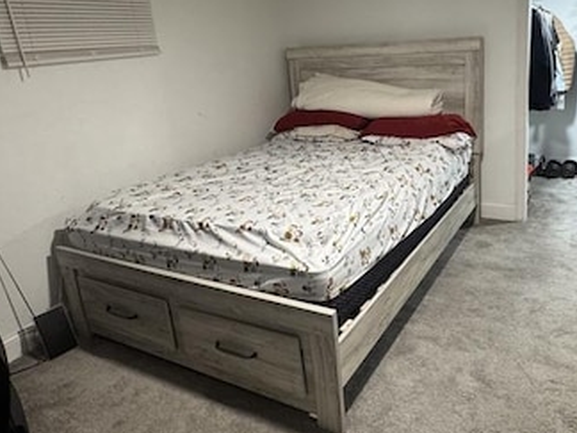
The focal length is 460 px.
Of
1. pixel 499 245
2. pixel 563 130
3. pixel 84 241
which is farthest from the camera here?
pixel 563 130

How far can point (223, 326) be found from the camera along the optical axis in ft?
6.42

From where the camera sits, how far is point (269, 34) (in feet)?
12.2

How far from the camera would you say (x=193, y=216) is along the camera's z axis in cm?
207

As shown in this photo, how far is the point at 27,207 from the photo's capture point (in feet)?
8.32

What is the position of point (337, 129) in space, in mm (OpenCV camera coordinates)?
(374, -646, 3315)

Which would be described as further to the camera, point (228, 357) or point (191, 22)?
point (191, 22)

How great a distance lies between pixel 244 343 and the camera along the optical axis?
190cm

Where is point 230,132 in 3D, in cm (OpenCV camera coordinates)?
(-39, -64, 353)

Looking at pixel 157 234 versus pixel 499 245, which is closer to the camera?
pixel 157 234

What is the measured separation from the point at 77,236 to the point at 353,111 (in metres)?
1.90

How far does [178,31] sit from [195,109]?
20.1 inches

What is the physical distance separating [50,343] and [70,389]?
1.07ft

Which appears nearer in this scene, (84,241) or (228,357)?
(228,357)

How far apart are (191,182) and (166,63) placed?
884mm

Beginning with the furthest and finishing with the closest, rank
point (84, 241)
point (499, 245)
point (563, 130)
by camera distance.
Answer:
point (563, 130), point (499, 245), point (84, 241)

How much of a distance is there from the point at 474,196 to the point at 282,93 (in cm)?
182

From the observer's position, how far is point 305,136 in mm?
3438

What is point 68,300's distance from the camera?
254 centimetres

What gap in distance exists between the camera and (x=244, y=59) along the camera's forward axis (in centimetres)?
355

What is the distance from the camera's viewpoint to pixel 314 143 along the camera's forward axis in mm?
3344

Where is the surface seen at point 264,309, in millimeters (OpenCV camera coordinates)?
(-65, 321, 1778)

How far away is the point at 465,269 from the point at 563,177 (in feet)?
7.34
